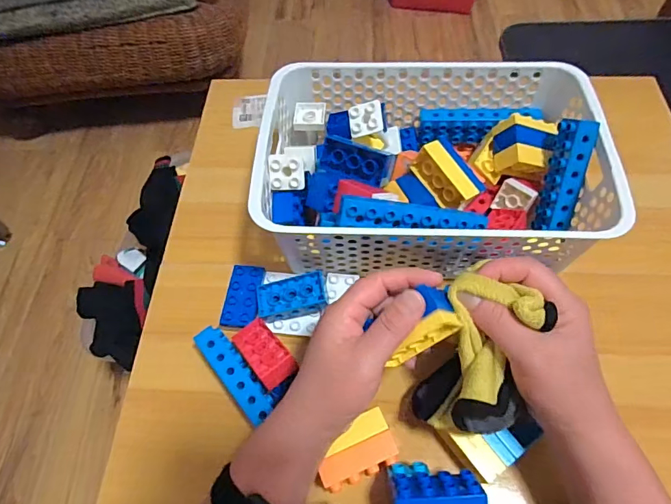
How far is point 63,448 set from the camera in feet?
2.780

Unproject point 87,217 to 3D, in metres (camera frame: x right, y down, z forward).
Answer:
(-0.638, -0.088, 1.145)

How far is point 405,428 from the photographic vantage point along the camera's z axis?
1.263 feet

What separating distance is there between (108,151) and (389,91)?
1.059 metres

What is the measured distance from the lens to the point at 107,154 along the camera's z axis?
1.256 m

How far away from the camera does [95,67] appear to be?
1.060 metres

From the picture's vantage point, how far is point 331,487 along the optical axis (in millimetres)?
340

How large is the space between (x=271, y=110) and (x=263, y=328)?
0.685 ft

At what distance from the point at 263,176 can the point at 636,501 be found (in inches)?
13.88

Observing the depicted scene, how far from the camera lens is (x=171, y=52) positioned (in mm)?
1044

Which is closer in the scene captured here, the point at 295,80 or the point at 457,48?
the point at 295,80

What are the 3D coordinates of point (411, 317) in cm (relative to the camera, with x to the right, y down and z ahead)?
(5.0, 4.3, 29.1)

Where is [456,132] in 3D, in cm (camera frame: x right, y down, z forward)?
(13.2, -13.1, 48.4)

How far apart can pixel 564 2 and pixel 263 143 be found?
1653 millimetres

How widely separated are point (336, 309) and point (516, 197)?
0.241 metres

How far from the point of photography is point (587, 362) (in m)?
0.288

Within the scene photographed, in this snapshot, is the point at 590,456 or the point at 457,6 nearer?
the point at 590,456

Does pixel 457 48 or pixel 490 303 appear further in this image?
pixel 457 48

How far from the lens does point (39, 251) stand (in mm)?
1093

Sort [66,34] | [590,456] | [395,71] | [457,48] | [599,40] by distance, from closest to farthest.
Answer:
1. [590,456]
2. [395,71]
3. [599,40]
4. [66,34]
5. [457,48]

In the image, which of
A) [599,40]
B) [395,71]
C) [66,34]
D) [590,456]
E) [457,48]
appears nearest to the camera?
[590,456]

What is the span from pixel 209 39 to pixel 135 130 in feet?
1.310

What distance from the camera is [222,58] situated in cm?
109.6
